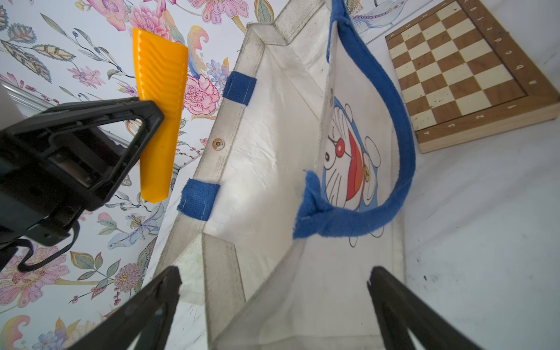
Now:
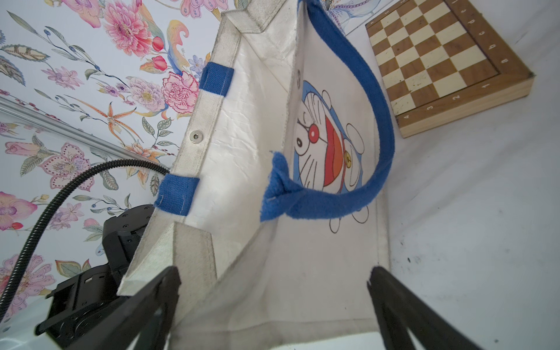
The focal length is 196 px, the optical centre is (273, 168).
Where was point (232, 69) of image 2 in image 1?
[254, 79]
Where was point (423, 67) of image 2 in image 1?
[445, 83]
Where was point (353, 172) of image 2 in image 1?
[371, 186]
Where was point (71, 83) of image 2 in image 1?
[93, 82]
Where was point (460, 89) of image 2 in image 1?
[484, 108]
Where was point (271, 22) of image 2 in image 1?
[296, 36]
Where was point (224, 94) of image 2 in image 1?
[246, 104]
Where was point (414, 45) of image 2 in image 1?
[436, 61]
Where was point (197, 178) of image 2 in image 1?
[218, 185]
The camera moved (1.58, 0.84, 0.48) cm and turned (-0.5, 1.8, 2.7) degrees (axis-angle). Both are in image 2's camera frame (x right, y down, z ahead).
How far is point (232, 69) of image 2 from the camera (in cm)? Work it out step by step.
In image 1: (254, 79)
Lens distortion: small, but non-square pixels can throw off triangulation
Depth: about 25.9 cm
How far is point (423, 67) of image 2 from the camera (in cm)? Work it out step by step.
In image 1: (445, 83)
Lens distortion: small, but non-square pixels can throw off triangulation
Depth: about 27.1 cm
